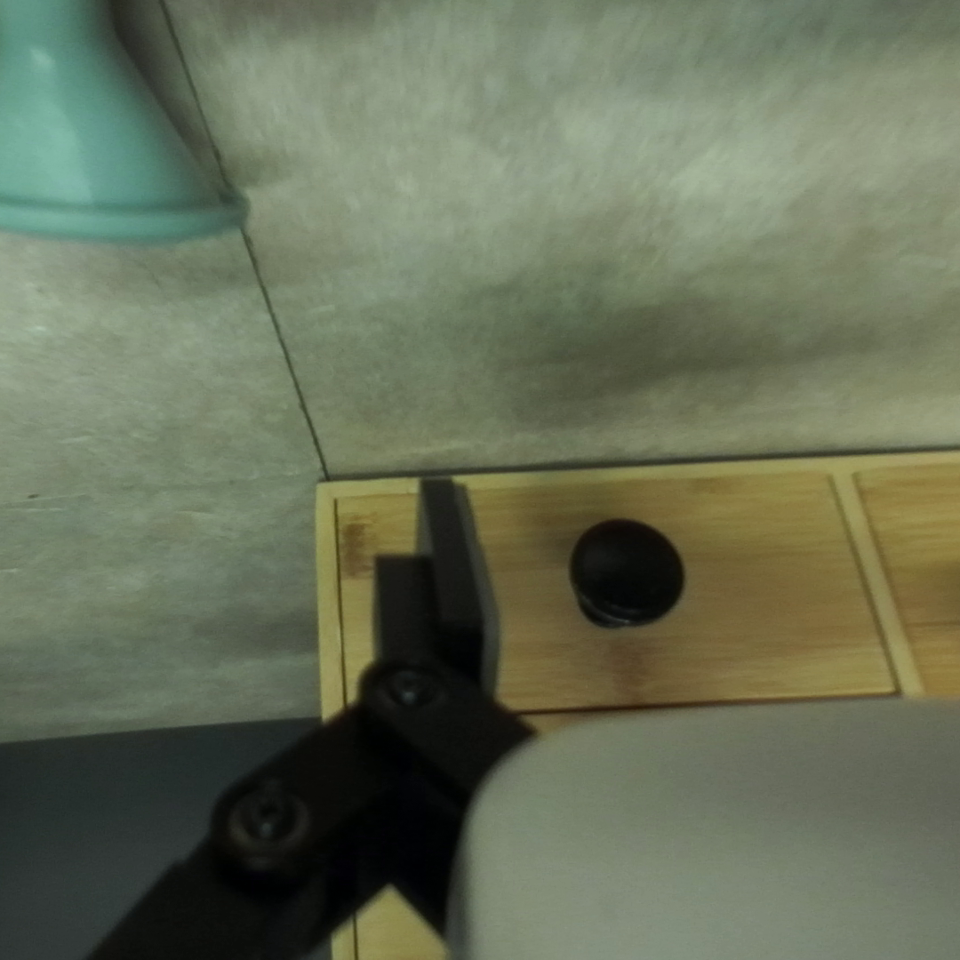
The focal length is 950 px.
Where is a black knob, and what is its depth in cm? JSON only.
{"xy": [626, 564], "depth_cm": 25.9}
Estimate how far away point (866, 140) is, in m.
0.189
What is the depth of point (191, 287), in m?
0.218
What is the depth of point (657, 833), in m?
0.071
